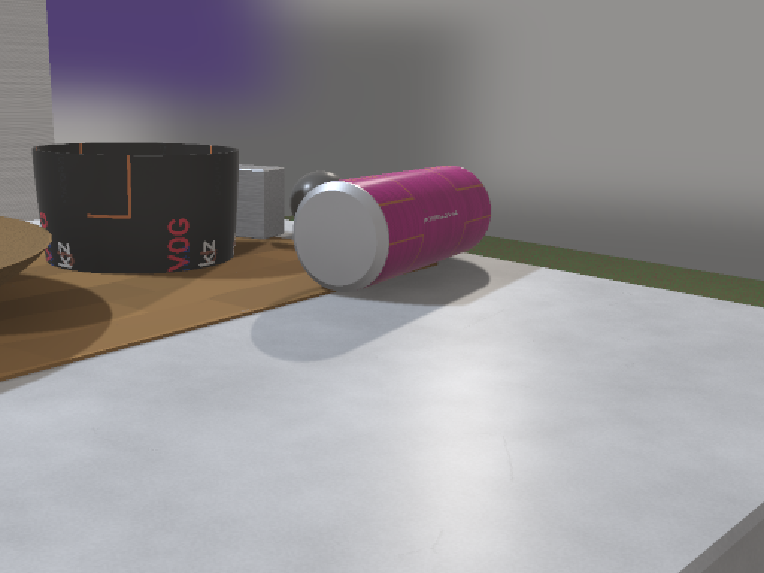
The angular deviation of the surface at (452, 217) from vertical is 9 degrees.
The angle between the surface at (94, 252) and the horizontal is 85 degrees.
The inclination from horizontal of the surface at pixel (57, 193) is 87 degrees.
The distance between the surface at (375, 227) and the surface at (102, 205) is 14.2 cm.
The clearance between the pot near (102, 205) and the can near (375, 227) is 6.0 cm.
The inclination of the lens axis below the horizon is 13 degrees.
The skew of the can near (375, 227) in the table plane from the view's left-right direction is 61 degrees.
